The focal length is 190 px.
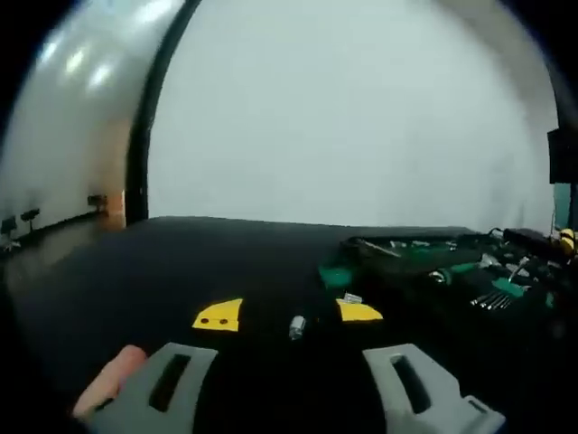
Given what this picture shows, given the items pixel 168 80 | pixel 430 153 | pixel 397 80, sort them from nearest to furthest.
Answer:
pixel 168 80, pixel 397 80, pixel 430 153

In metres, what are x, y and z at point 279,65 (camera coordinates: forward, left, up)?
(0.411, 0.038, 0.423)

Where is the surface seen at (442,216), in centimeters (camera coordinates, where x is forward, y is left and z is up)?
(56.8, -57.6, 0.1)

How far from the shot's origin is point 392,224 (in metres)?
0.547

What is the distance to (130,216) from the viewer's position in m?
0.405

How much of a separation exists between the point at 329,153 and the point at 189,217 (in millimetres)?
417

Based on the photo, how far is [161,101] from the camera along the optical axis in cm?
38.8

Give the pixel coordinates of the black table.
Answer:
(181, 271)

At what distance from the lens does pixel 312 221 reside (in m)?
0.515

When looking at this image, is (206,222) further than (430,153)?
No

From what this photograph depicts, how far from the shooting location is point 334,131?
18.47 inches

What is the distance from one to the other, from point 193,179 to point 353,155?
1.436 feet

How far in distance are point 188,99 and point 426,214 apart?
2.772 feet

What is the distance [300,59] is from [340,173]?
14.22 inches

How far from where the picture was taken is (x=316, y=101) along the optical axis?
17.57 inches

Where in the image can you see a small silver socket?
[296,326]

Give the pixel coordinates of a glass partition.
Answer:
[72, 117]

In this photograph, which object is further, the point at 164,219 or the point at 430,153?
the point at 430,153

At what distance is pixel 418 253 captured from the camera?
0.212 meters

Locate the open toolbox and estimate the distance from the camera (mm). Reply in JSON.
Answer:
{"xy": [411, 253], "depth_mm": 212}

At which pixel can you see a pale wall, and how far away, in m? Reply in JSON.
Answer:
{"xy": [361, 117], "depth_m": 0.466}

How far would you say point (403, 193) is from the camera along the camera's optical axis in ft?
1.733
